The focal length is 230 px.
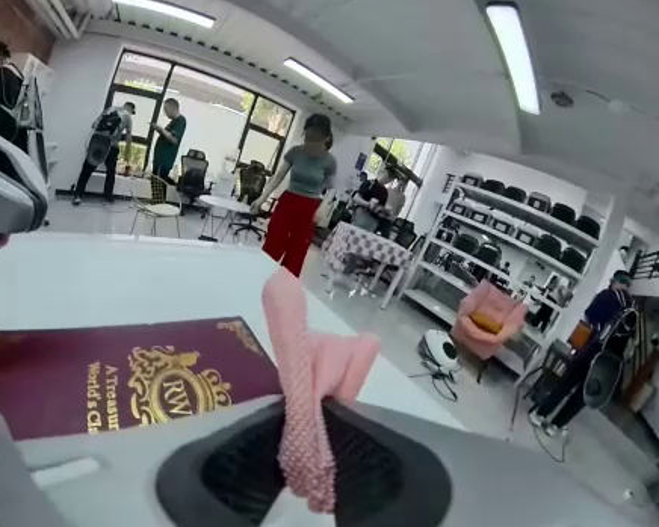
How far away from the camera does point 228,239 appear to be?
327.0cm

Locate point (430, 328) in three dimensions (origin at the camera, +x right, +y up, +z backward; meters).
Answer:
(1.354, -0.848, -2.864)

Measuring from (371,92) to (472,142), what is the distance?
71.92 inches

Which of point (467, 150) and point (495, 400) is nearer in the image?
point (495, 400)

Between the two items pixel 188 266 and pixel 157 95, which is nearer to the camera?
pixel 188 266

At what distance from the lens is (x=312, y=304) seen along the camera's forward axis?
0.448 m

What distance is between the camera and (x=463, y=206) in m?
3.066

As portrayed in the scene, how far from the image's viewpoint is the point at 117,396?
0.093 metres

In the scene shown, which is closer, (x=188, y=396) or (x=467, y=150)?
(x=188, y=396)

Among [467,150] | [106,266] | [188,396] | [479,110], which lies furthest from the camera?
[467,150]

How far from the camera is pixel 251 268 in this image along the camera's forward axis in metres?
0.485

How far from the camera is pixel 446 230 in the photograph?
3.167 m

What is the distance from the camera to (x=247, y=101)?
157.42 inches

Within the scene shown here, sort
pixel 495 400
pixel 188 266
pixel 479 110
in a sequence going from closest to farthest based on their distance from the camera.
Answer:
pixel 188 266
pixel 495 400
pixel 479 110

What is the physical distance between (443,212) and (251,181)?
9.634ft

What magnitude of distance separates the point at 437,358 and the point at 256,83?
524.0 cm

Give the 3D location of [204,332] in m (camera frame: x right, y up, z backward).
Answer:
(-0.110, -0.061, -0.178)

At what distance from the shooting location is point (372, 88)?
10.090 feet

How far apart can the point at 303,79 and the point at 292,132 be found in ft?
3.908

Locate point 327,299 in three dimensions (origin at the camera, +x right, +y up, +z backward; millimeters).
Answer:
(-23, -418, -2601)

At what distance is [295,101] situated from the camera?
427.1cm

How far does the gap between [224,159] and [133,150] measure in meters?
1.708

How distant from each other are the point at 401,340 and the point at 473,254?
1.642 m
